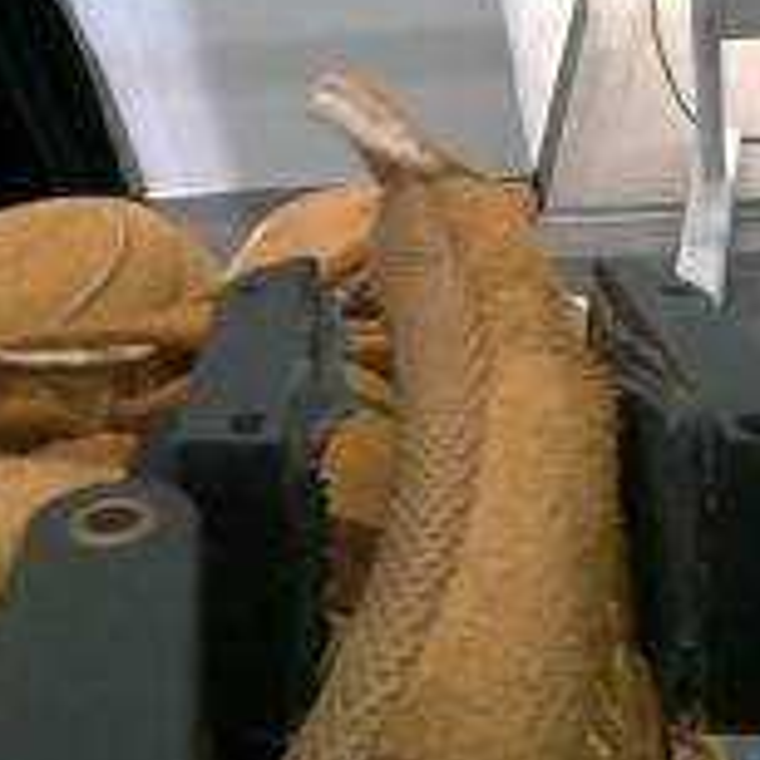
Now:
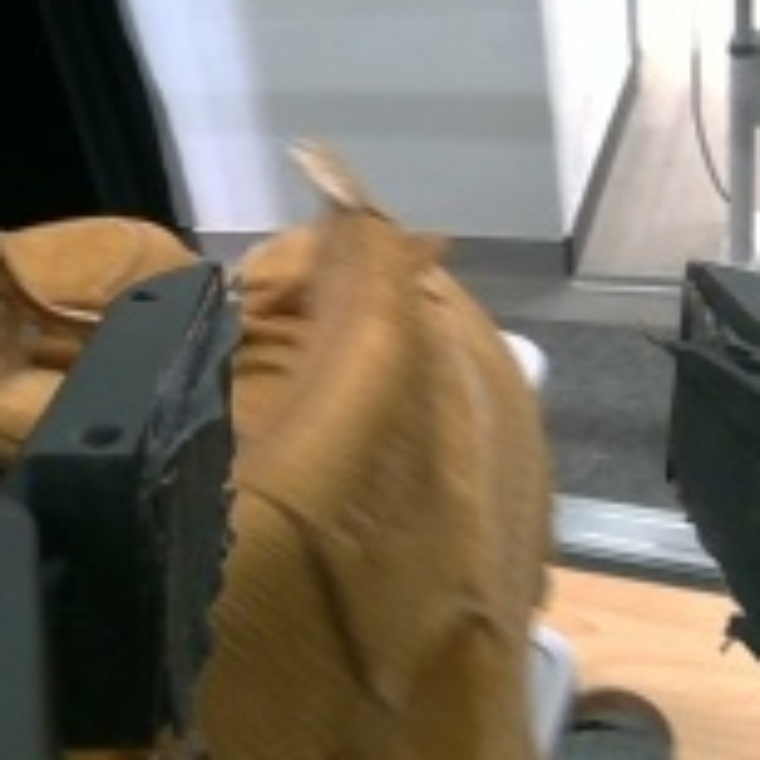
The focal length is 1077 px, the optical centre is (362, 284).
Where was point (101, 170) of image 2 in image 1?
[43, 142]
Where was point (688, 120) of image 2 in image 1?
[645, 40]
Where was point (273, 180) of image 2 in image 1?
[225, 138]
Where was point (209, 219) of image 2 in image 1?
[161, 184]
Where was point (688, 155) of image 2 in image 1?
[647, 76]
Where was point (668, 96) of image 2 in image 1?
[621, 17]
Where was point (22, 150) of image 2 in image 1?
out of view
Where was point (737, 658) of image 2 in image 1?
out of view
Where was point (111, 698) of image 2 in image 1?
on the gripper
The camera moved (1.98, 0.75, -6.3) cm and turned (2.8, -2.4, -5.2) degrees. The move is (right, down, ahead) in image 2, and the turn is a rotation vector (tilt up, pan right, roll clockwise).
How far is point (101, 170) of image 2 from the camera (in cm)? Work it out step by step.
In image 1: (43, 142)
Lens distortion: small
Corrected for the turn = (43, 142) rotated by (-2.8, 2.4, 5.2) degrees = (105, 171)
Shift in x = 105 - 101 = 4 px, too small to triangulate
Estimated depth ≈ 163.2 cm
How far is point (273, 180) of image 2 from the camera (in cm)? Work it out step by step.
In image 1: (225, 138)
Lens distortion: small
Corrected for the turn = (225, 138) rotated by (-2.8, 2.4, 5.2) degrees = (282, 182)
Shift in x = 282 - 273 = 9 px, too small to triangulate
Estimated depth ≈ 195.5 cm
